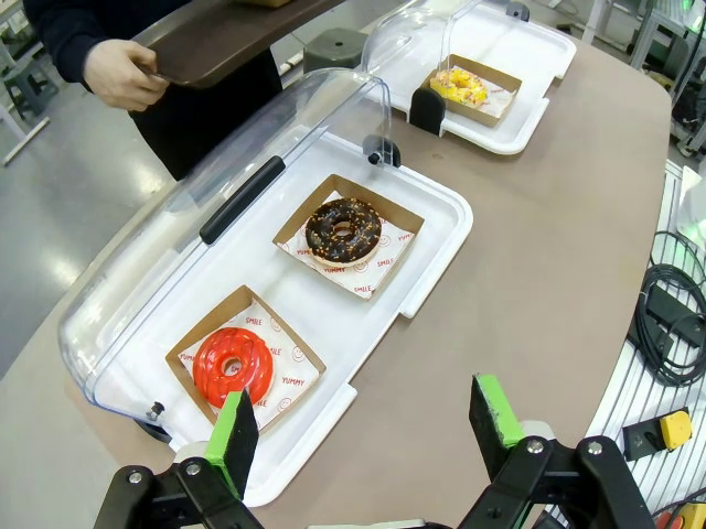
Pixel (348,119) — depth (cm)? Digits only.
42.9
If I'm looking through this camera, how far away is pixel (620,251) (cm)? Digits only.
48.4
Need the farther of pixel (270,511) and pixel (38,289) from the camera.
pixel (38,289)
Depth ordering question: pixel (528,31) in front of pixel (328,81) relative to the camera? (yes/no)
No
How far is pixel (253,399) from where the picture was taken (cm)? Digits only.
39.9
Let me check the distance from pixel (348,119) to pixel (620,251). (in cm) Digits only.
41.9
